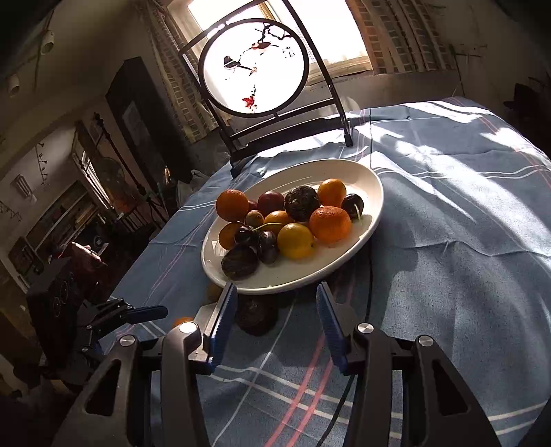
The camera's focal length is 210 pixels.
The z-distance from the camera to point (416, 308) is 13.2 centimetres.
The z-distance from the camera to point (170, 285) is 32.2 centimetres.
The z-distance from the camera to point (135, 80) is 107.4 centimetres.
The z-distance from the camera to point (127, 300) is 34.2 centimetres.
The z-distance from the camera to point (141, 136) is 142.3 centimetres.
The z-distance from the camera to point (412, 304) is 13.6 centimetres.
